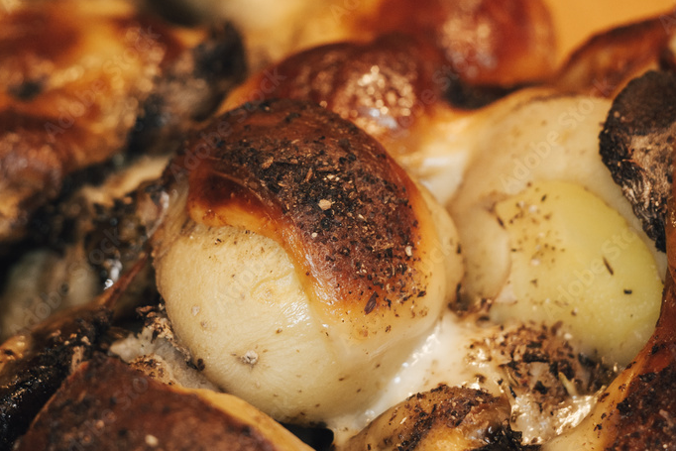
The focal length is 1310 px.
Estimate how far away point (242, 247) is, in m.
0.191
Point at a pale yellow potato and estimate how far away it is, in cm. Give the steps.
Position in the image: (289, 324)
Endpoints: (165, 300), (420, 342)
Size in the image = √((420 - 165)² + (342 - 300)²) = 258 px
True size ≈ 3.8 cm
Depth = focal length · true size / size in the image = 1310 · 3.8 / 258 = 19.3 cm
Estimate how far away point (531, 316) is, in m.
0.207
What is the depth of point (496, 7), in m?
0.259
